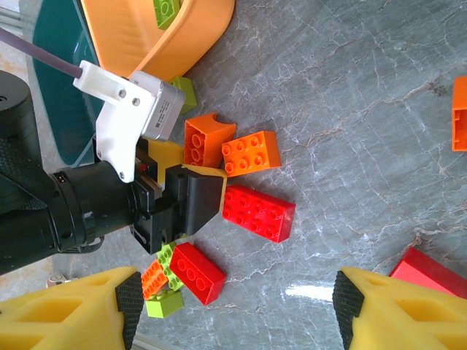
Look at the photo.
the orange lego @ (252, 153) width - 3.1 cm.
width of the red plastic brick @ (266, 215) in scene - 3.4 cm.
closer one (the red plastic brick @ (266, 215), the red lego @ (417, 269)) - The red lego.
the orange lego @ (252, 153) len - 5.1 cm.
the red plastic brick @ (266, 215) end-to-end length - 6.4 cm.
